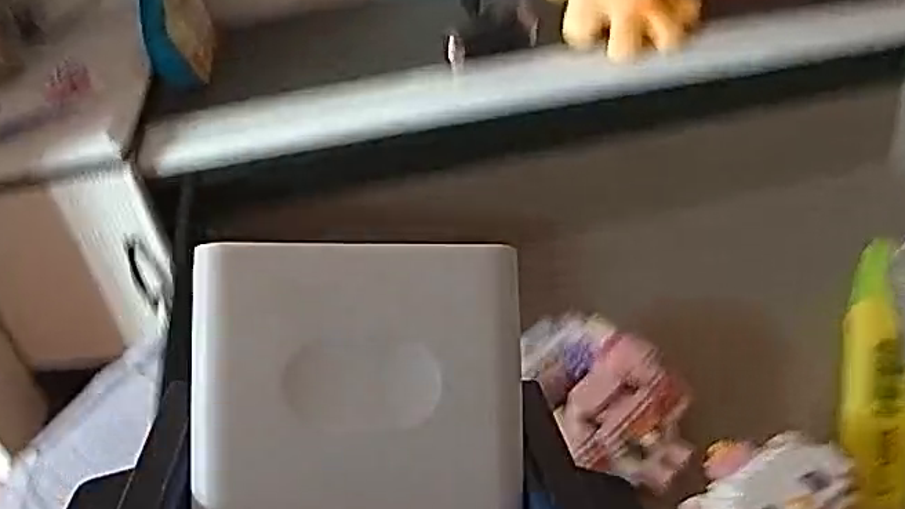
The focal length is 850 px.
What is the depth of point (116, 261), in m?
1.087
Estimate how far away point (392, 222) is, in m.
0.294
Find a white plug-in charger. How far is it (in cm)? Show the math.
Position in the image: (353, 377)
Edges: (192, 451), (522, 451)
Size in pixels = 522 - 192 = 330 px
Physical size ≈ 3.7 cm
Distance = focal length · physical size / size in pixels = 850 · 3.7 / 330 = 9.5 cm
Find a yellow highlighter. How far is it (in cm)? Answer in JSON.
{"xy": [875, 377], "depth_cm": 20.6}
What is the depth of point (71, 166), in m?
0.994
